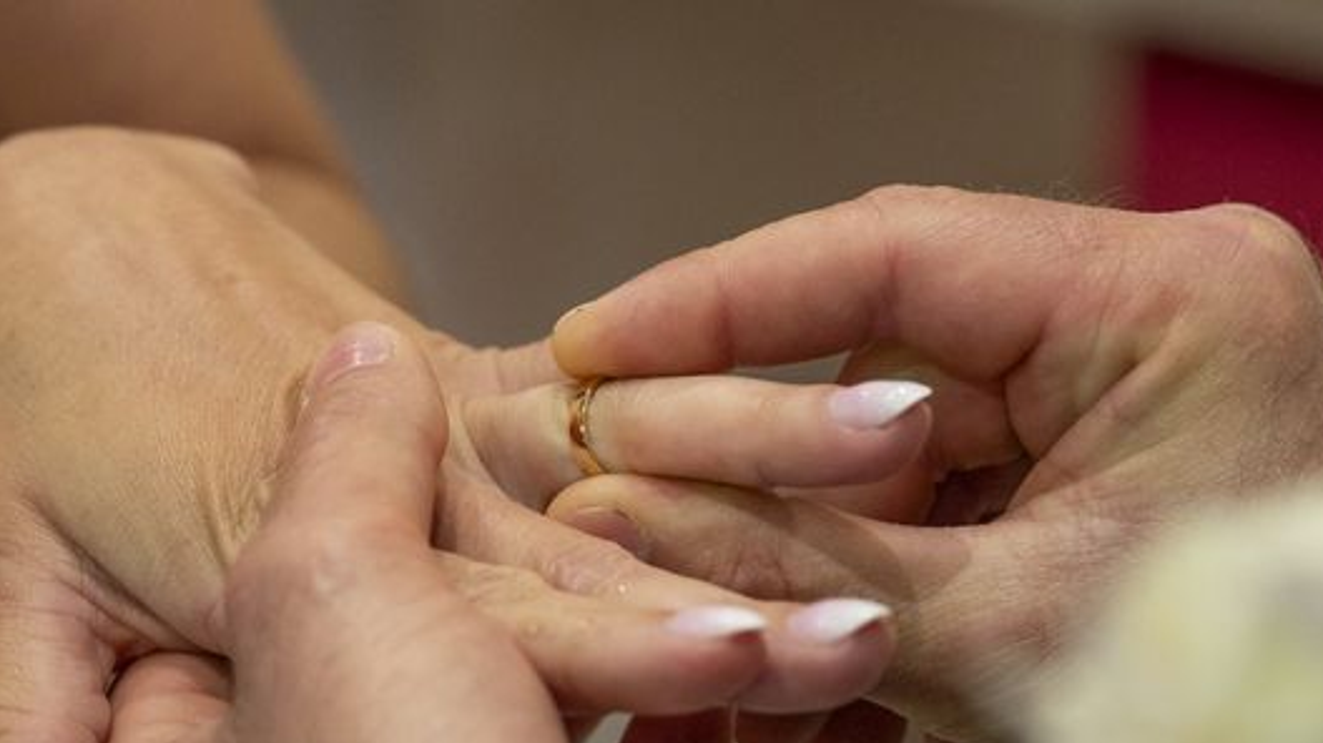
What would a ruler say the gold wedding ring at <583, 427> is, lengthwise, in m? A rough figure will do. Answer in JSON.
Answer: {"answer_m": 0.02}
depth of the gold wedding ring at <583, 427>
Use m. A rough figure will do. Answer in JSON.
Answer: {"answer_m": 0.74}
